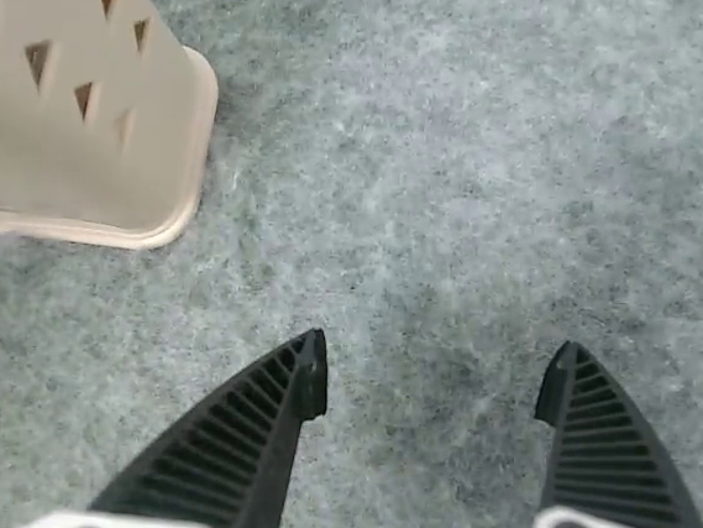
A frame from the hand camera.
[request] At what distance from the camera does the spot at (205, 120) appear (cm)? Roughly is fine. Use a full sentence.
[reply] The spot at (205, 120) lies at roughly 19 cm from the camera.
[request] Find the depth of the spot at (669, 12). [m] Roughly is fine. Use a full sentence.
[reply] The camera is separated from the spot at (669, 12) by 0.19 m.
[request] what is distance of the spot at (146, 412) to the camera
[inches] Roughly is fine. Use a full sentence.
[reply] Measured from the camera, the spot at (146, 412) is 7 in away.
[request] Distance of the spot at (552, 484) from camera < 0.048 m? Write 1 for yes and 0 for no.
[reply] 0
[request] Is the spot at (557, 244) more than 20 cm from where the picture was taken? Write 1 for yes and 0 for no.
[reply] 0
